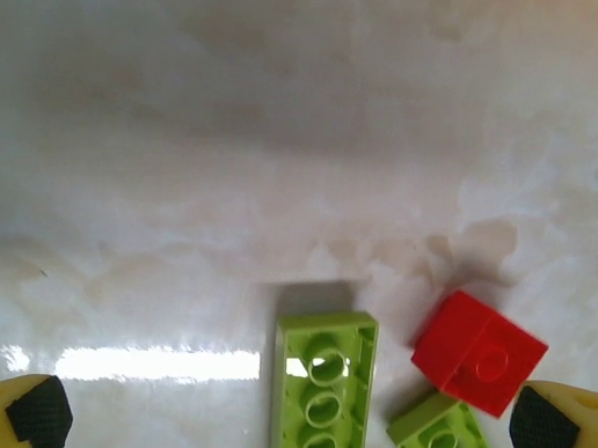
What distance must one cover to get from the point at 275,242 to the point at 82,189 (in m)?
0.058

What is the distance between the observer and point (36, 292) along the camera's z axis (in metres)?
0.125

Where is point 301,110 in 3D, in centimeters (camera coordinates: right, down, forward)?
(0.1, -3.4, 13.6)

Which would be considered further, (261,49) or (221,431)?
(221,431)

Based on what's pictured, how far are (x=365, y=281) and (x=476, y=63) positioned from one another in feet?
0.265

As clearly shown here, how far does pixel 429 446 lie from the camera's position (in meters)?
0.169

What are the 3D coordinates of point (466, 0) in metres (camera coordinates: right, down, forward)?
(0.052, -0.070, 0.144)

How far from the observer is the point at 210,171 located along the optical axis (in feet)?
0.434

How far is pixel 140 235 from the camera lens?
0.427 feet

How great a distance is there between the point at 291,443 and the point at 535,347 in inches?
3.58

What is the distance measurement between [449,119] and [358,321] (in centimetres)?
7.3

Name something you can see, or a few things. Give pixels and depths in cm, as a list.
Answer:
- long green brick [321, 404]: 15.4 cm
- red brick [480, 352]: 15.3 cm

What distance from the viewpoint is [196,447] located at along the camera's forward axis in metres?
0.153

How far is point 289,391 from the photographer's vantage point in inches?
5.83

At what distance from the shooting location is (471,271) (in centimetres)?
17.1

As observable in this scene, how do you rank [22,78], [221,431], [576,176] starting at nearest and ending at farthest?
[22,78], [221,431], [576,176]

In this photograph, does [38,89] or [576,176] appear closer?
[38,89]

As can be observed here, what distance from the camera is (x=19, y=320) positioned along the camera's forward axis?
12.5cm
